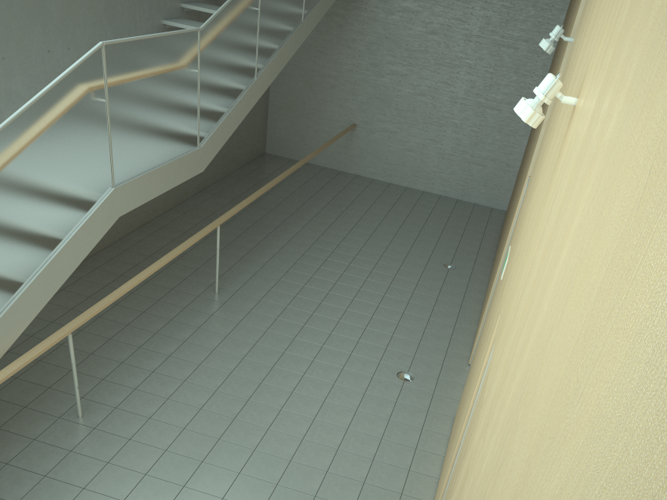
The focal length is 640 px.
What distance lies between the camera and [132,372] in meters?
6.00

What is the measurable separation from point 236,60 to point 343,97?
17.5 ft

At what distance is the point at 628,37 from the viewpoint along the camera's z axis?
1.62 meters

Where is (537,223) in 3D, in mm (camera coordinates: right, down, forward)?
(831, -100, 2730)

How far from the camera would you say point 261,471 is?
4954 mm

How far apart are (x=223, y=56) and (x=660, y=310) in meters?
6.92

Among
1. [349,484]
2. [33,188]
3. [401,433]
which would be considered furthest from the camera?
[401,433]

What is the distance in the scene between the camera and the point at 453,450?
13.4 ft

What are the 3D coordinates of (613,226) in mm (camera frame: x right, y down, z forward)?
(417, -33, 994)

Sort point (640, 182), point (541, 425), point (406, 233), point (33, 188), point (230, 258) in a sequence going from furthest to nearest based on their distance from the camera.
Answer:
point (406, 233) > point (230, 258) > point (33, 188) > point (541, 425) > point (640, 182)

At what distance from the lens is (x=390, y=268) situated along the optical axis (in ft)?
30.0

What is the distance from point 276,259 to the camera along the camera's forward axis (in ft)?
29.1

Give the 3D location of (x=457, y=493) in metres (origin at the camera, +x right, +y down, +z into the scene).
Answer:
(0.51, 0.98, 2.49)

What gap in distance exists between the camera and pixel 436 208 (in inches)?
466

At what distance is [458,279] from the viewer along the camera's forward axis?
30.0 ft

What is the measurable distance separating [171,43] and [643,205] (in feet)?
18.9

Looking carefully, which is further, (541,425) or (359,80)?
(359,80)

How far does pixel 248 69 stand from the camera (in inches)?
307

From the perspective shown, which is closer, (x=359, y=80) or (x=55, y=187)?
(x=55, y=187)

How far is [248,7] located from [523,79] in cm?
571

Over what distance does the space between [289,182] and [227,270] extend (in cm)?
387

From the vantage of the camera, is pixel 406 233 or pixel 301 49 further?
pixel 301 49

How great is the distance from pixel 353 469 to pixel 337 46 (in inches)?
348
